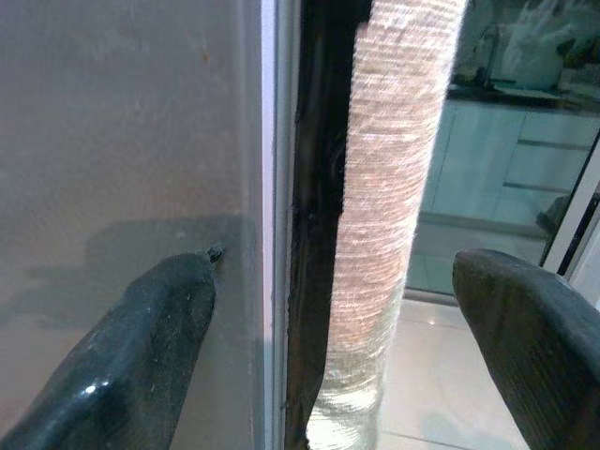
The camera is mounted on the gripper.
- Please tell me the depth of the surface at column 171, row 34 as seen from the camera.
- Approximately 7.8 centimeters
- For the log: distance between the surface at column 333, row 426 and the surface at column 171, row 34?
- Approximately 13.1 centimeters
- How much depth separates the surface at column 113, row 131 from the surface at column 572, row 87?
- Approximately 99.6 centimeters
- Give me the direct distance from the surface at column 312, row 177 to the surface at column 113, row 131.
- Approximately 5.0 centimeters
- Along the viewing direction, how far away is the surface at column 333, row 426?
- Approximately 13.5 centimeters
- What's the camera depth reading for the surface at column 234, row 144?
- Approximately 8.9 centimeters
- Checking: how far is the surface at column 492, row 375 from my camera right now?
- Approximately 8.5 centimeters
